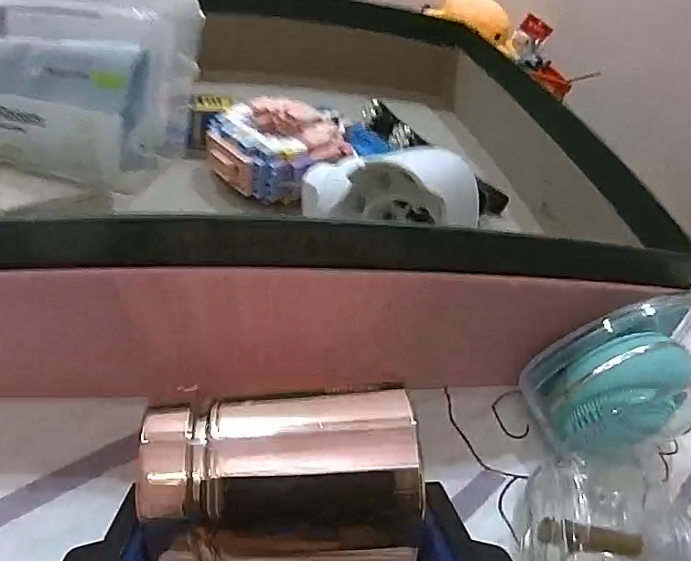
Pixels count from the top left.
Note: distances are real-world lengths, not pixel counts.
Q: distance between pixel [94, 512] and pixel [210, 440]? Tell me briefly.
Straight line: 1.9 inches.
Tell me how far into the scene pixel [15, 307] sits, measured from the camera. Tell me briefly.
Approximately 4.4 inches.
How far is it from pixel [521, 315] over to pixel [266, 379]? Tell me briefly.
2.9 inches
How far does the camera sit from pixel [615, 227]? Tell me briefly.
Close to 8.1 inches.
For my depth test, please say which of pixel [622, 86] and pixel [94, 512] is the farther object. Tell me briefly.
Looks like pixel [622, 86].
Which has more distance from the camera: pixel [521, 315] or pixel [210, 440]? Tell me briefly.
Pixel [521, 315], it's more distant.
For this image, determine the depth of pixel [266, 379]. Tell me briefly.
Somewhere near 6.0 inches.
